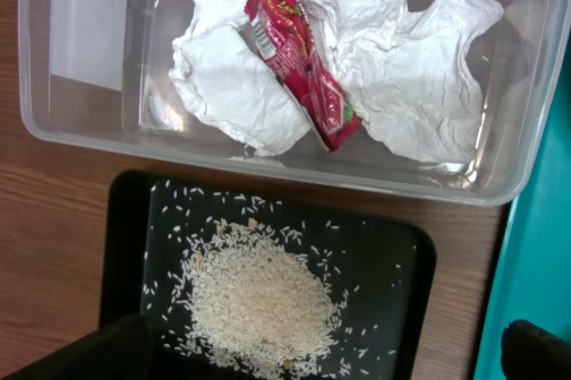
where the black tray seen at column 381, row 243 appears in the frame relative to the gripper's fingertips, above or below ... above
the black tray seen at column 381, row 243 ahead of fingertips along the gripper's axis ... 18.7 centimetres
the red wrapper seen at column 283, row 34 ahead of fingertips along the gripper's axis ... 22.6 centimetres
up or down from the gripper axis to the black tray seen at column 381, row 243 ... down
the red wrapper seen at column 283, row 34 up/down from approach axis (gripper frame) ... 6.6 centimetres up
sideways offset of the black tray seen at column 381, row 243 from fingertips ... 4.3 centimetres right
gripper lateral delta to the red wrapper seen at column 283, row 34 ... 3.3 centimetres left
